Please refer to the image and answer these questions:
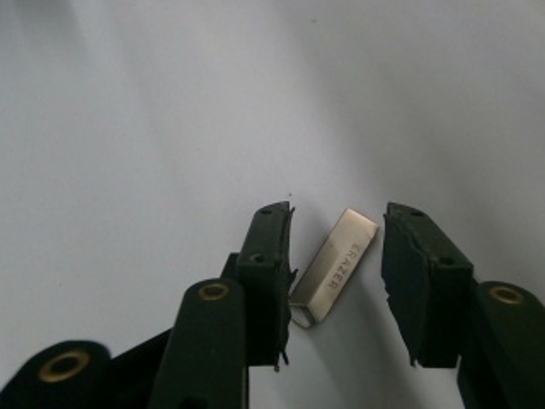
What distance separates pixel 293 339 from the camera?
10.9 cm

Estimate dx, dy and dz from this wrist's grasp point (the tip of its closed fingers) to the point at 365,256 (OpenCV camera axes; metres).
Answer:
(0.012, 0.010, 0.003)

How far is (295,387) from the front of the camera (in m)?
0.105

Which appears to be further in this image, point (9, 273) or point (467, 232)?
point (9, 273)

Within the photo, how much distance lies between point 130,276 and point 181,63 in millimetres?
85

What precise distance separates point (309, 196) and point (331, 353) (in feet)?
0.161

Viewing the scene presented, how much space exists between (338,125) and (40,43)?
0.441 ft

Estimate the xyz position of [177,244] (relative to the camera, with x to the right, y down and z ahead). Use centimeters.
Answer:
(-3.1, 1.3, 12.5)

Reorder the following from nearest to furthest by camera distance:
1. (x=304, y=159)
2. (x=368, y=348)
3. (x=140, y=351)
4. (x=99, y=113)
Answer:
(x=140, y=351), (x=368, y=348), (x=304, y=159), (x=99, y=113)

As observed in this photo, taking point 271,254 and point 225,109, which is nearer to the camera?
point 271,254

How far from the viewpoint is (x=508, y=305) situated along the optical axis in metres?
0.058

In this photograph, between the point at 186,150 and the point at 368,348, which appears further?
the point at 186,150

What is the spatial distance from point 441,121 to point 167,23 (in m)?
0.119

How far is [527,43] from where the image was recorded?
130 millimetres

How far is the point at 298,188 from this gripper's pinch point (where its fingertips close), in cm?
2.0

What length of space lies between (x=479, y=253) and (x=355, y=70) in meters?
0.078

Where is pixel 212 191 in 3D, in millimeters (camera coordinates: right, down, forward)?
(-21, -4, 130)

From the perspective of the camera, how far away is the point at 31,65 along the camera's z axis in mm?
162

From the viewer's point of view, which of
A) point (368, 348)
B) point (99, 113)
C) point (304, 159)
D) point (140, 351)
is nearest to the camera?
point (140, 351)

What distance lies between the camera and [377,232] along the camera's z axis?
0.376 ft

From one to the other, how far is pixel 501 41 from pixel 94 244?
0.164 m

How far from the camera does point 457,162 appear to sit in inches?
4.69

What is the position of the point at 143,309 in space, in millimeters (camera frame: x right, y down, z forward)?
(-40, 33, 120)

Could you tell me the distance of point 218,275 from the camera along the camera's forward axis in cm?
12.0

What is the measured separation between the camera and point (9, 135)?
152mm

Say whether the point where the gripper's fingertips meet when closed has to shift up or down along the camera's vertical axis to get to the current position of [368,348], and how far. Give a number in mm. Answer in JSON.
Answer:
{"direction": "down", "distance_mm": 35}

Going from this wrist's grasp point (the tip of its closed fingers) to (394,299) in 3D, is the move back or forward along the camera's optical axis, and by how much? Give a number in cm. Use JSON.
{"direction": "back", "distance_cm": 2.7}
